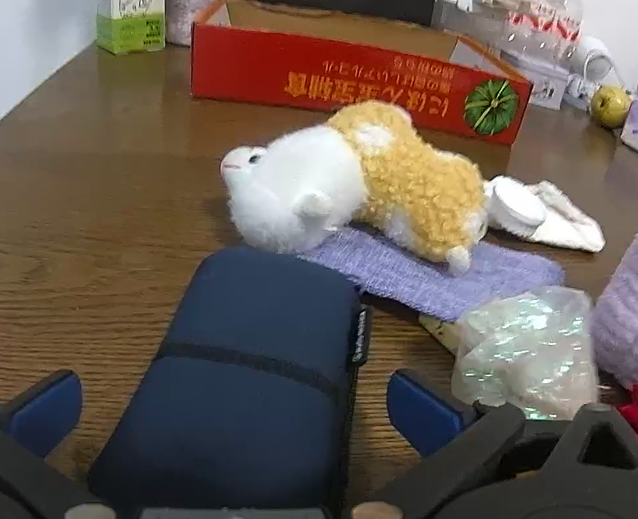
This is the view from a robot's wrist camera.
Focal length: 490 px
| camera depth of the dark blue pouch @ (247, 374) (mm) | 132 |
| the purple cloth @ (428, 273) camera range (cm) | 24.2 |
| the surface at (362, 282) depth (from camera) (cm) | 22.2 |
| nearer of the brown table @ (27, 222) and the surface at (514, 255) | brown table @ (27, 222) |
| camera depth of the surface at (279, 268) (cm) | 17.3 |
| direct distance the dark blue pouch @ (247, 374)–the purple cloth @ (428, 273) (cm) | 13.6 |
